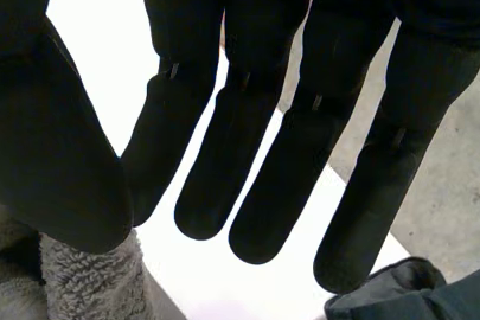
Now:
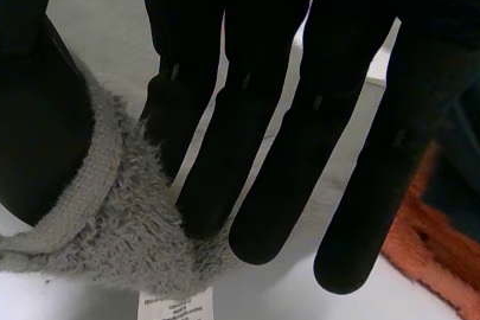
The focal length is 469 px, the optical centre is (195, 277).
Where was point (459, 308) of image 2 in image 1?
out of view
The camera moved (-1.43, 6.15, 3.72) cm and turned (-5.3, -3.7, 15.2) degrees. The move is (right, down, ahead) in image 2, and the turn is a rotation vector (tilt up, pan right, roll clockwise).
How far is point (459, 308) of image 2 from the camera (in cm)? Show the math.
In image 1: out of view, so can't triangulate
Estimated depth ≈ 25.9 cm
